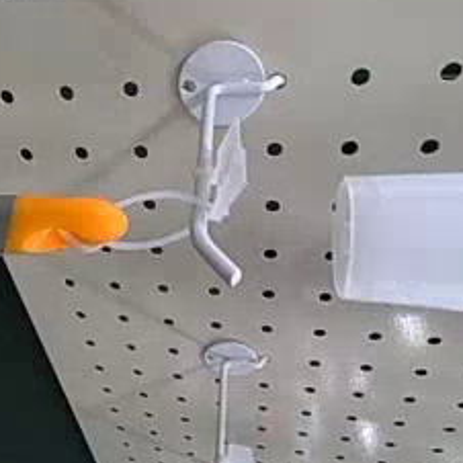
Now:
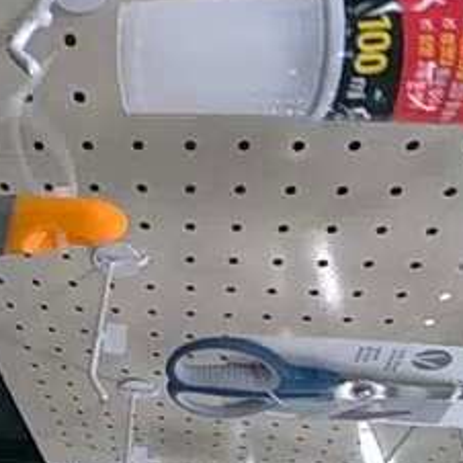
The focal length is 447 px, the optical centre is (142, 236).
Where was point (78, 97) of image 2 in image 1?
hidden
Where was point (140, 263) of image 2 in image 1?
[257, 364]
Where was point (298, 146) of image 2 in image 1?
out of view
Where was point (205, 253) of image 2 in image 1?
[333, 358]
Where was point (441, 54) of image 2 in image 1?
out of view
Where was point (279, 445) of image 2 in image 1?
out of view
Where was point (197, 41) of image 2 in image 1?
[461, 258]
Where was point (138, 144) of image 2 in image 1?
[270, 252]
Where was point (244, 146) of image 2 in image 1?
hidden
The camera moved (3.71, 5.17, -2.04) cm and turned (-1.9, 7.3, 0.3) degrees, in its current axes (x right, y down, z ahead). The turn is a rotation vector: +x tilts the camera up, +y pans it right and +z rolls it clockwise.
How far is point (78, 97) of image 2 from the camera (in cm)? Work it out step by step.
Same point in image 1: hidden, so can't triangulate
Depth ≈ 23.5 cm
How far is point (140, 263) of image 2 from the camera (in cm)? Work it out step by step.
Same point in image 1: (257, 364)
Lens distortion: small
Corrected for the turn = (257, 364) rotated by (1.9, -7.3, -0.3) degrees = (198, 345)
Parallax in y = 345 - 263 = 82 px
Pixels from centre = 345 - 236 = 109 px
Depth = (focal length × move down - pixels from centre × move ahead) / parallax = (447 × 5.17 - 109 × (-2.04)) / 82 = (2310.99 - (-222.36)) / 82 = 2533.35 / 82 = 30.9 cm
